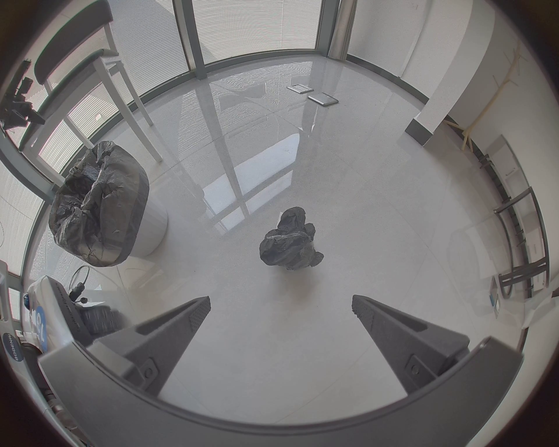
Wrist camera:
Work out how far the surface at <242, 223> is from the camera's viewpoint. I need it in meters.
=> 0.374 m.
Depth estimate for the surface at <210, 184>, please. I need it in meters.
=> 0.414 m.
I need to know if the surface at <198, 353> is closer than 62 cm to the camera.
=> Yes.
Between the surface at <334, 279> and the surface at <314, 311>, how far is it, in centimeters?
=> 8.7 cm.
